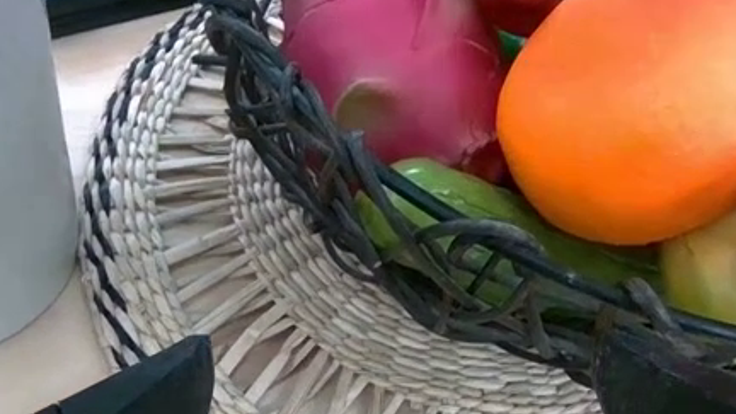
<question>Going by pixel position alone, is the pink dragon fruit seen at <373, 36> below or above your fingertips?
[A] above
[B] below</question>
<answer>[A] above</answer>
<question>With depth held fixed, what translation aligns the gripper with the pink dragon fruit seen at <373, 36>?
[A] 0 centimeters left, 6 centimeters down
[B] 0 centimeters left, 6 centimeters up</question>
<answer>[B] 0 centimeters left, 6 centimeters up</answer>
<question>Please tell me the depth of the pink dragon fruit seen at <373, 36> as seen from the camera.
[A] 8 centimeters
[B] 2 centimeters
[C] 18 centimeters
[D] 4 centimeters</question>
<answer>[C] 18 centimeters</answer>
